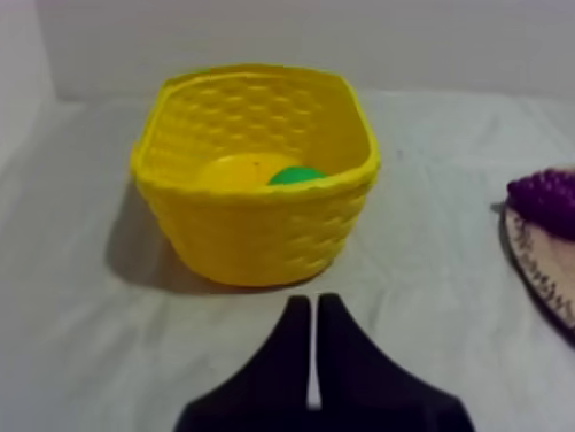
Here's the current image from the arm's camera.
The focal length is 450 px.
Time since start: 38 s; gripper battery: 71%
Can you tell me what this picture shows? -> A yellow woven-look basket with a green item inside sits on a pale cloth, with a bumpy purple object on a patterned round item at the right and dark gripper fingers in front.
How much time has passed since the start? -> 38 seconds have passed since the start.
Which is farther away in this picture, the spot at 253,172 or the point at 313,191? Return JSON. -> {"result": "spot at 253,172"}
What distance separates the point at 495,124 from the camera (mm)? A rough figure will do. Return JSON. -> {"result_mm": 613}
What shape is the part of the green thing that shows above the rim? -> Rounded, like a dome
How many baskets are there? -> One
